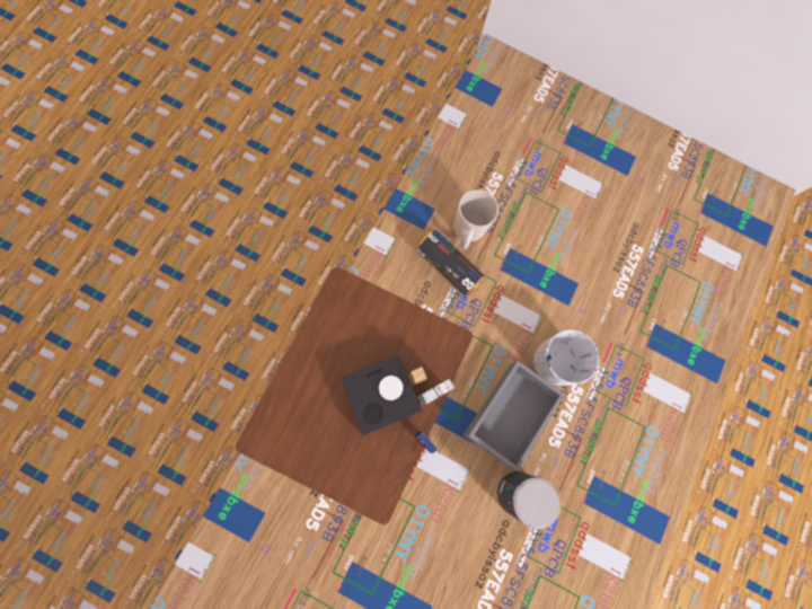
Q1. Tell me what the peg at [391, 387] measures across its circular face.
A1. 3.9cm

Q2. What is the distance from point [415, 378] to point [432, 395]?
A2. 3.9cm

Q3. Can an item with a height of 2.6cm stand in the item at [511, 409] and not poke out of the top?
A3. yes

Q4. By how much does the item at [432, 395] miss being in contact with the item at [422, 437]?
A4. 4.5cm

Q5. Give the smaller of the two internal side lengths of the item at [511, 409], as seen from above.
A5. 8.6cm

